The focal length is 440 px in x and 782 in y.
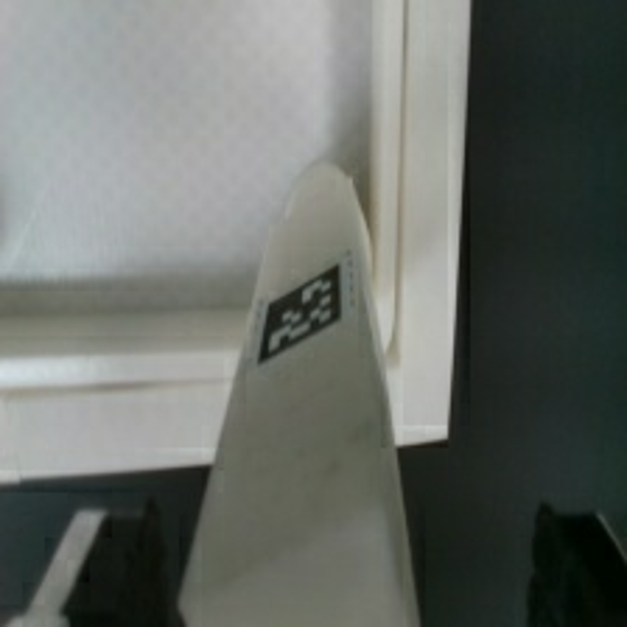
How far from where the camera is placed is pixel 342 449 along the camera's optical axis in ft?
0.216

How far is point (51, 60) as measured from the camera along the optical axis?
0.169 m

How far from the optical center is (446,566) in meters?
0.222

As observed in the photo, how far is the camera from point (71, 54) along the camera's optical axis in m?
0.168

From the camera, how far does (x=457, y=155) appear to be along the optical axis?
0.151 meters

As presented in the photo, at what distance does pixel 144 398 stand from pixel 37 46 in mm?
85

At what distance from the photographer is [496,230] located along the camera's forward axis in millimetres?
186

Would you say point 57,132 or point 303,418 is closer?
point 303,418

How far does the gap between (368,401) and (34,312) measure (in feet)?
0.575

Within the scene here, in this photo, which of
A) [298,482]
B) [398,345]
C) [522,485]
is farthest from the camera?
[522,485]

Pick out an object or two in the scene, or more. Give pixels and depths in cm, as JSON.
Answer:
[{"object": "leg", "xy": [295, 421], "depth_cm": 7.5}]

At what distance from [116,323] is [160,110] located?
0.180ft

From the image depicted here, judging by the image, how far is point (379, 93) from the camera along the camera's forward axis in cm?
14.8

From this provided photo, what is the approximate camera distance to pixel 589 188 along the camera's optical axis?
183mm

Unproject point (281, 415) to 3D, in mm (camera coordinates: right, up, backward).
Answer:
(-6, -11, -77)

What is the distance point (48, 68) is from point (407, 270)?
0.142 metres

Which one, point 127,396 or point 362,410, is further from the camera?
point 127,396

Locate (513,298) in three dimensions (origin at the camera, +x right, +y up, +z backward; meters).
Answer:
(0.085, 0.003, -0.192)
